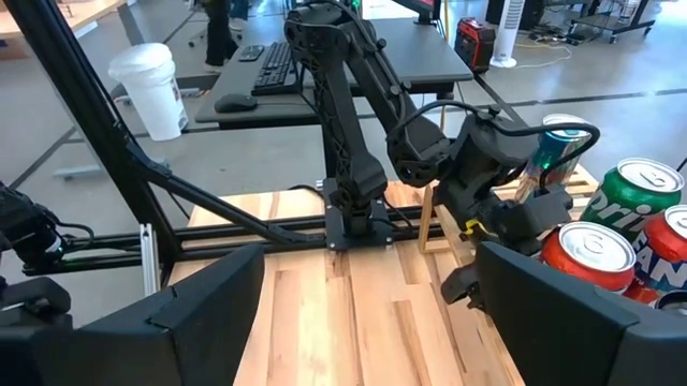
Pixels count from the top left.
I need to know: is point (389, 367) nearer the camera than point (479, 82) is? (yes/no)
yes
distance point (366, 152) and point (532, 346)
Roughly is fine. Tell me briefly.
The segment joining point (366, 152) and point (532, 346) has a length of 0.50 m.
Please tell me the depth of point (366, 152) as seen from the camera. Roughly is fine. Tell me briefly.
From the viewpoint of this photo, point (366, 152) is 0.57 m away.
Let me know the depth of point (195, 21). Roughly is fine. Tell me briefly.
From the viewpoint of this photo, point (195, 21) is 4.56 m away.
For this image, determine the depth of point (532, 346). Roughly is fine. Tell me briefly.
Point (532, 346) appears at a camera distance of 0.08 m.
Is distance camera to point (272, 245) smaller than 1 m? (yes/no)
yes
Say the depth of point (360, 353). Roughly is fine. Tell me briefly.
Seen from the camera, point (360, 353) lies at a depth of 0.51 m.
